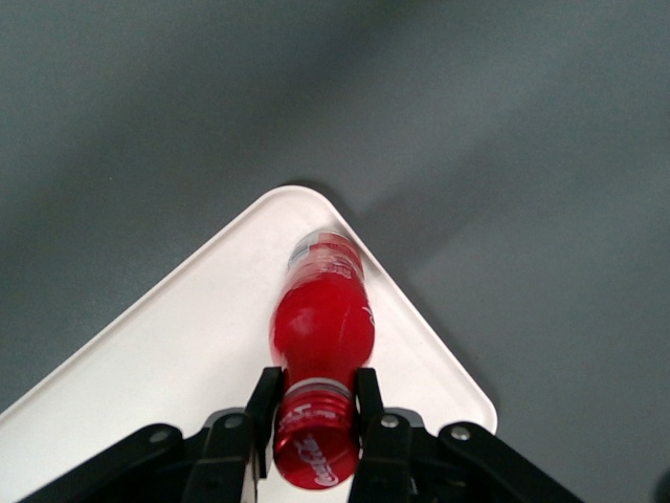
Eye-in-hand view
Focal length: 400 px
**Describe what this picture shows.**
A black two-fingered gripper is at a red Coca-Cola bottle lying on a white tray, which rests on a plain dark grey surface.

**Check if the coke bottle at pixel (321, 313) is closer to camera than the surface at (97, 46).**
yes

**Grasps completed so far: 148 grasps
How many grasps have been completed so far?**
148 grasps

**For the log: distance between the surface at (300, 306) and the surface at (217, 48)?**
19cm

**So how far away from us is the surface at (331, 435) in this picture?**
12cm

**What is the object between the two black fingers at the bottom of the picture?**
A red Coca-Cola bottle

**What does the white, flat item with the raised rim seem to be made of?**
Plastic

**Report the point-to-point distance between the surface at (141, 36) and the coke bottle at pixel (321, 313).**
23cm

